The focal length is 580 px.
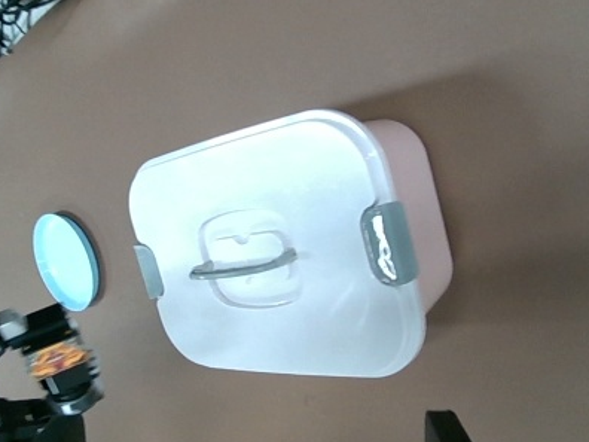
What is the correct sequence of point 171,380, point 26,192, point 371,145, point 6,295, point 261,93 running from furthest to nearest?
point 6,295 > point 26,192 > point 171,380 > point 261,93 > point 371,145

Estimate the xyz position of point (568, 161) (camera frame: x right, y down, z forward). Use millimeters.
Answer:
(241, -52, 502)

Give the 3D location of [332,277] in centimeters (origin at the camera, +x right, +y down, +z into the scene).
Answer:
(3.3, 4.9, 50.1)

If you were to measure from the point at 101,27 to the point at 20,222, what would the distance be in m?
0.501

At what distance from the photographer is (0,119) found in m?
1.081

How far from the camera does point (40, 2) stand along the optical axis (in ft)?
2.877

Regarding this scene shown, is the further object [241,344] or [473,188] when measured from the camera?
[241,344]

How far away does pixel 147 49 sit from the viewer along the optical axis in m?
0.785

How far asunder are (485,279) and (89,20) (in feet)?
2.176

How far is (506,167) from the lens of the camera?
1.760 feet

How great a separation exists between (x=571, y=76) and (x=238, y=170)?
0.985 feet

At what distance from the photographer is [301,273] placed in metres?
0.522

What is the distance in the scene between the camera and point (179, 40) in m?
0.745

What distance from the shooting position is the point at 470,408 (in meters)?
0.629

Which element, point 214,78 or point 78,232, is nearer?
point 214,78

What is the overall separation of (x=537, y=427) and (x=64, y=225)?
805 millimetres

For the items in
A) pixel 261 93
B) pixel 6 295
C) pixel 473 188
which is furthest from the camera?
pixel 6 295

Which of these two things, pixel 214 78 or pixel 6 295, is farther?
pixel 6 295

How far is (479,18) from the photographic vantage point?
515 millimetres

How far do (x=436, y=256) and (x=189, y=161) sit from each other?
256 millimetres

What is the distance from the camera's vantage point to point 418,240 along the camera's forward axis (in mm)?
517

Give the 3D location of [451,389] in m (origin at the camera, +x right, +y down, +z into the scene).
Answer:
(0.173, 0.185, 0.637)

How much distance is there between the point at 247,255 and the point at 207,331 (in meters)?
0.119
